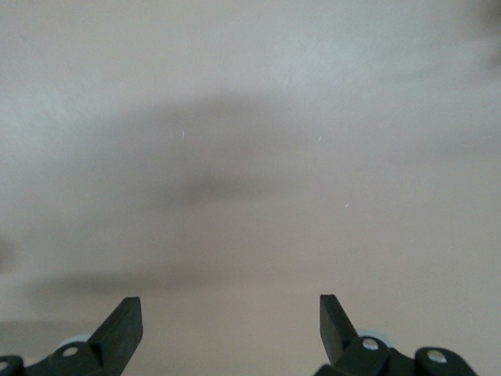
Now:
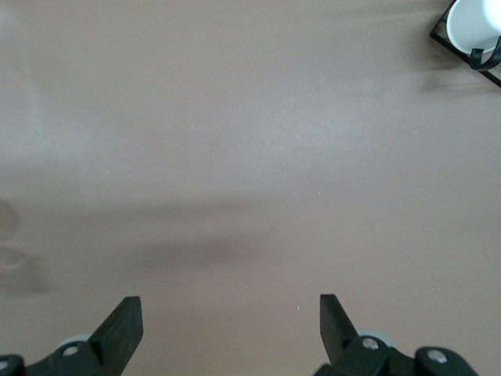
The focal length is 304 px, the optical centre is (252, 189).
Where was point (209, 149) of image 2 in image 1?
[207, 161]
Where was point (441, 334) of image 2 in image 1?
[479, 341]
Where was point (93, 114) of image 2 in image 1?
[57, 128]
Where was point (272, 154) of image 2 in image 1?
[286, 163]
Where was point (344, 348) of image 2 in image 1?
on the gripper
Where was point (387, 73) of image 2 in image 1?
[440, 45]
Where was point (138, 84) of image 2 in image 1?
[106, 84]
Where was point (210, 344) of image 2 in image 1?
[230, 359]
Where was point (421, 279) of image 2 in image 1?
[462, 290]
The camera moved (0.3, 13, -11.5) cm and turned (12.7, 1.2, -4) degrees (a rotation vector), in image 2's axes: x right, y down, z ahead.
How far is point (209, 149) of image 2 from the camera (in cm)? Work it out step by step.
In image 1: (207, 161)
Lens distortion: small
With the camera's turn undone = (207, 161) rotated by (-12.7, -1.2, 4) degrees = (200, 225)
Disparity in y = 225 − 149 = 76 px
Pixels from centre = 225 − 189 = 36 px
Depth = (focal length × move down − pixels from centre × move ahead) / disparity = (304 × 13 − 36 × (-11.5)) / 76 = (3952 − (-414)) / 76 = 4366 / 76 = 57.4 cm
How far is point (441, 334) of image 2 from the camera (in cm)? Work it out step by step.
In image 1: (479, 341)
Lens distortion: small
With the camera's turn undone = (479, 341) rotated by (-12.7, -1.2, 4) degrees = (489, 453)
Disparity in y = 453 − 334 = 119 px
Pixels from centre = 453 − 189 = 264 px
Depth = (focal length × move down − pixels from centre × move ahead) / disparity = (304 × 13 − 264 × (-11.5)) / 119 = (3952 − (-3036)) / 119 = 6988 / 119 = 58.7 cm
